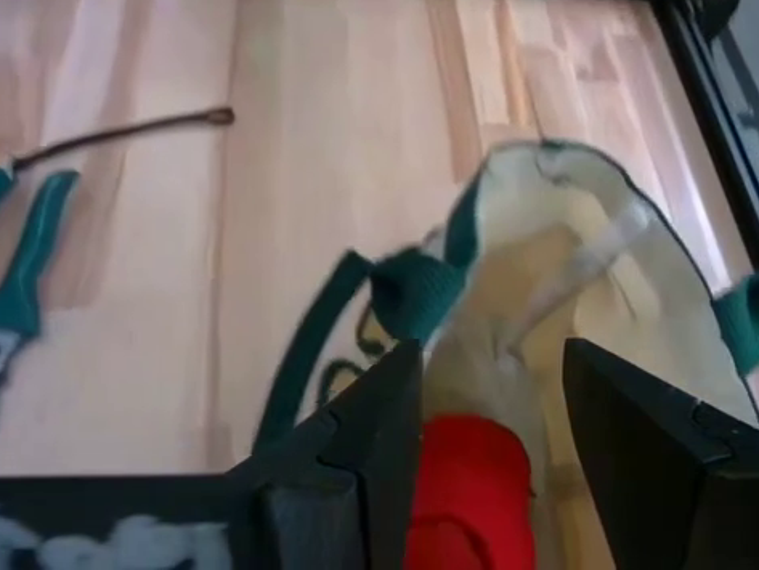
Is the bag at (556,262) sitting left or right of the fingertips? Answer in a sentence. To bring the tool in line with the bag at (556,262), nudge it right.
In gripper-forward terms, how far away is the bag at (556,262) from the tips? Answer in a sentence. The along-axis distance from the fingertips to the bag at (556,262) works out to 9.8 cm.
